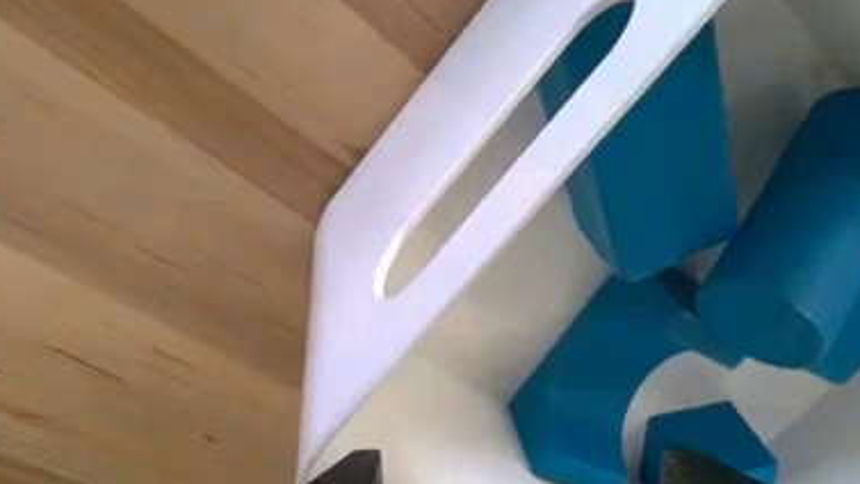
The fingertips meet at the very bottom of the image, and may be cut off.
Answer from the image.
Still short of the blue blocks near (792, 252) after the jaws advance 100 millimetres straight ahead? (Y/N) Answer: N
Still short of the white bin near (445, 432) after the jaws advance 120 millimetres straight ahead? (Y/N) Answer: N
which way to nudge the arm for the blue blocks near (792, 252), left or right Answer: right
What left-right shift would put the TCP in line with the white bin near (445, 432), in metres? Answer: left by 0.014
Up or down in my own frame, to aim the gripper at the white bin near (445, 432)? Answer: down
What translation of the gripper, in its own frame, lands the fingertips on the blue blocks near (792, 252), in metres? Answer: right by 0.061; up by 0.020; forward by 0.061
